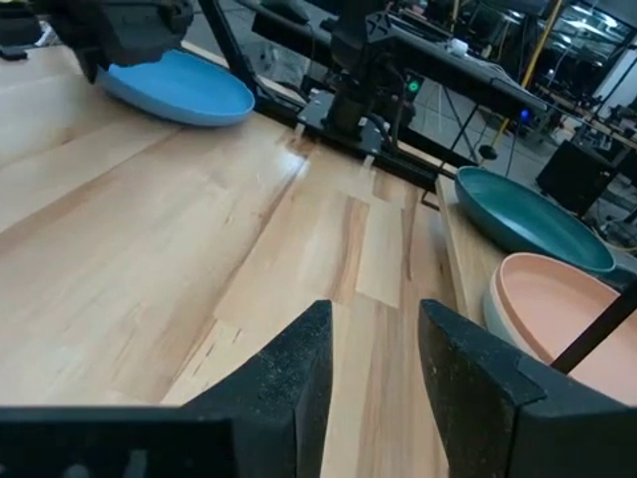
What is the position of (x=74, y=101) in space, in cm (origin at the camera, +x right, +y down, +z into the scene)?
(-24.2, -13.7, 44.1)

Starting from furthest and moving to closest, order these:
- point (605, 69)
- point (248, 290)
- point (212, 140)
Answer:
point (605, 69) > point (212, 140) > point (248, 290)

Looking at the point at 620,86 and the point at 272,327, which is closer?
the point at 272,327

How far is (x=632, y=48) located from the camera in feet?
11.477

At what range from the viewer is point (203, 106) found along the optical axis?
1.779ft

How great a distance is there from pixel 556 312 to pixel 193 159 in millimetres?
361

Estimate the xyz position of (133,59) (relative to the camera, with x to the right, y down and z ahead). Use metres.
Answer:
(-0.157, -0.153, 0.374)

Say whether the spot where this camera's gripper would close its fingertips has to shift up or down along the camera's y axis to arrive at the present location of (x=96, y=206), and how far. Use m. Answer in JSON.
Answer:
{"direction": "up", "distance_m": 0.043}

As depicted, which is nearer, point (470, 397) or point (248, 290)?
point (470, 397)

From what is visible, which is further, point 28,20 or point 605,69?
point 605,69

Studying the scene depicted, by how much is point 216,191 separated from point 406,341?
0.217 meters

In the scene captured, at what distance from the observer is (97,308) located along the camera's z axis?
0.255 m

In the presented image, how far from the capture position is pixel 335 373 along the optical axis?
28.2 cm

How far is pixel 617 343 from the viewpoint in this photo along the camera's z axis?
340mm

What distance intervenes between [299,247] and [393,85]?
33.8 cm

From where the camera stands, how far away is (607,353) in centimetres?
32.7

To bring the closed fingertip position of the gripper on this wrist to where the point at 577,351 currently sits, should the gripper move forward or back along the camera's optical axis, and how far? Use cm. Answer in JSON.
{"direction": "forward", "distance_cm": 8.0}

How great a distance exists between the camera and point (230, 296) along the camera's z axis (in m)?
0.303

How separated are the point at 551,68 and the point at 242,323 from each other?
14.816 ft

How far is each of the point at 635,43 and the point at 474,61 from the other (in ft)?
11.693

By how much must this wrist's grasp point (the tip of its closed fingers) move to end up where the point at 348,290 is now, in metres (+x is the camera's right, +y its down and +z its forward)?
(0.009, 0.023, 0.252)

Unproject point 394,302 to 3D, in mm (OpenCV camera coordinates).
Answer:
(66, 55, 371)

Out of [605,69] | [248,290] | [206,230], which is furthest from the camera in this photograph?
[605,69]

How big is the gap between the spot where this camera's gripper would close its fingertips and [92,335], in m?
0.194

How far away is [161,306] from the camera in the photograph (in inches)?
10.79

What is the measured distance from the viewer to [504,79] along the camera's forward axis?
38.66 inches

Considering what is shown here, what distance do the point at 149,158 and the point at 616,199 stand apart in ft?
13.095
